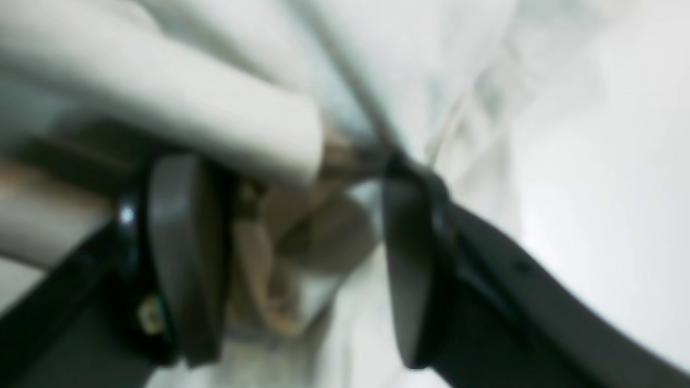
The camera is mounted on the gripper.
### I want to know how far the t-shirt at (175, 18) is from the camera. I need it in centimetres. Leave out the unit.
10.5

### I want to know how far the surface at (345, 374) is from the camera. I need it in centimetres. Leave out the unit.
13.5

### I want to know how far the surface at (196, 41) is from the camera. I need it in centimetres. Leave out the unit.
10.7

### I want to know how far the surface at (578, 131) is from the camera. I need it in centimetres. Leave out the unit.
13.9

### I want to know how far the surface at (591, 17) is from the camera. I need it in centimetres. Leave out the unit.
13.5

